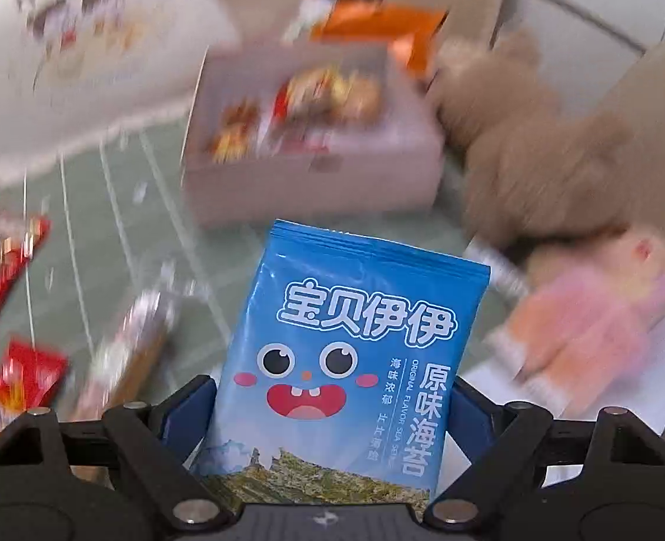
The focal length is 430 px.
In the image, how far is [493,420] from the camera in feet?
0.307

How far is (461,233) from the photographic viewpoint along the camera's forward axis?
1.136 feet

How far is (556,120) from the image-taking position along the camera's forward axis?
0.266 meters

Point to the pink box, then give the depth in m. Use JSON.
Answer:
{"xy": [314, 175], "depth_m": 0.320}

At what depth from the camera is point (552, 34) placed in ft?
3.161

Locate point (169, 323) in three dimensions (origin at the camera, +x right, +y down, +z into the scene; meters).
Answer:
(-0.115, 0.037, 0.291)

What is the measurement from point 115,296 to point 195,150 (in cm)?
14.0

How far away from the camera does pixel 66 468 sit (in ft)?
0.196

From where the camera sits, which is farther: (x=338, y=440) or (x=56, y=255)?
(x=56, y=255)

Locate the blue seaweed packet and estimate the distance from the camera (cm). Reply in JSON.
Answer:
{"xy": [351, 358], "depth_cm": 11.0}

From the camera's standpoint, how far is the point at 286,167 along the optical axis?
311mm

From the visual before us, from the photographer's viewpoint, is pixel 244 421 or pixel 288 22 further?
pixel 288 22

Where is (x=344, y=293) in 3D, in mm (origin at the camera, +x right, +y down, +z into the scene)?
(3, 6, 116)

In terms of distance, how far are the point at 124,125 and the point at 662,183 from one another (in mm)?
893

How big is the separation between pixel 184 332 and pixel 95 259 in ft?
0.371

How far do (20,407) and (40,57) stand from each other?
1.278 feet

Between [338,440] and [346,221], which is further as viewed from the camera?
[346,221]

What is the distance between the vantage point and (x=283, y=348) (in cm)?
11.3

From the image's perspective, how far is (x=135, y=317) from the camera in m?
0.257
